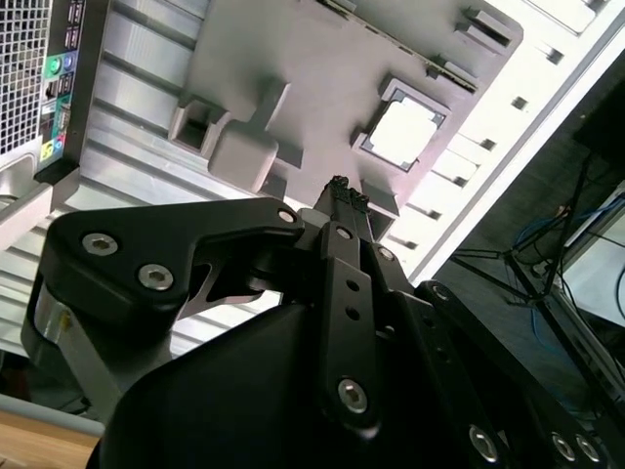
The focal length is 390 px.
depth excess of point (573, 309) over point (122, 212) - 102.3 centimetres.
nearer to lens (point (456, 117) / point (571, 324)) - Point (456, 117).
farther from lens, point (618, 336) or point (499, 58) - Point (618, 336).
